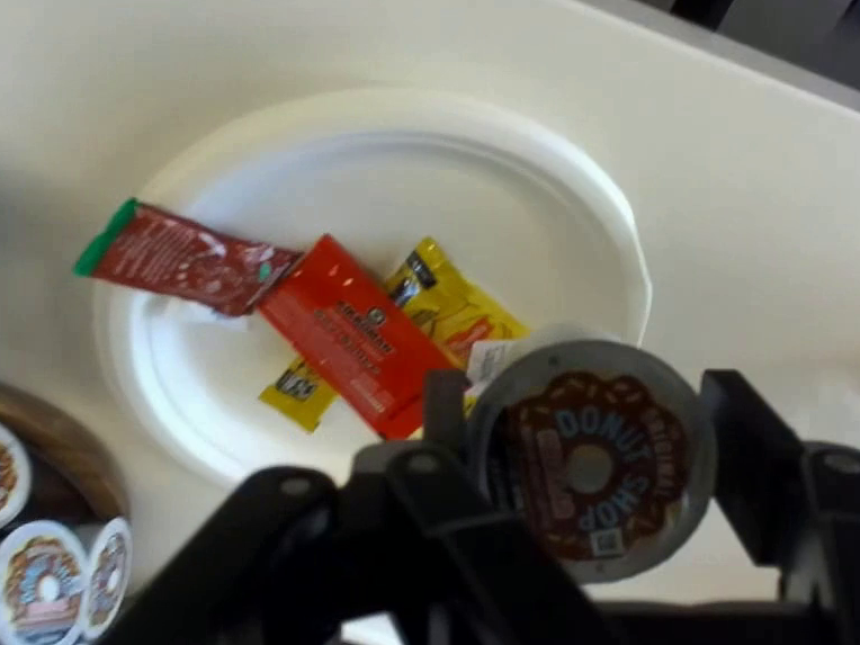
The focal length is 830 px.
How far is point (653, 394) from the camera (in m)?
0.153
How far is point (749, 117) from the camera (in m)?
0.316
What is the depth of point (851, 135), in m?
0.329
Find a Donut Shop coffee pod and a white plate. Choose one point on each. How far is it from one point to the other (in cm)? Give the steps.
Donut Shop coffee pod: at (589, 431), depth ~ 15.5 cm
White plate: at (379, 167), depth ~ 30.1 cm
Difference across the image ~ 9.1 cm
Depth difference = 30.1 - 15.5 = 14.6 cm
Total distance = sqrt(difference across the image**2 + depth difference**2) = sqrt(9.1**2 + 14.6**2) = 17.2 cm
